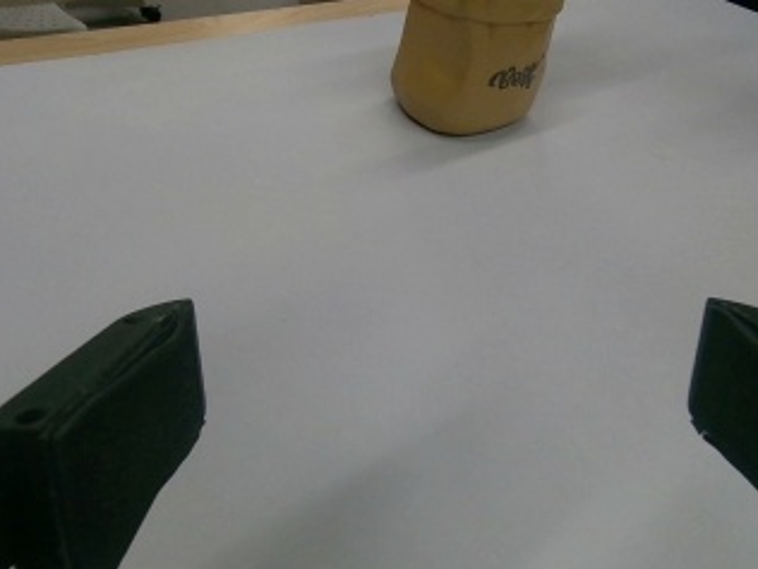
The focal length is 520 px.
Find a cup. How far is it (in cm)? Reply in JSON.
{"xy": [476, 73], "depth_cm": 25.9}
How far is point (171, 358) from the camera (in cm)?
7.9
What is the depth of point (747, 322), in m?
0.073
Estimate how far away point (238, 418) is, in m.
0.155
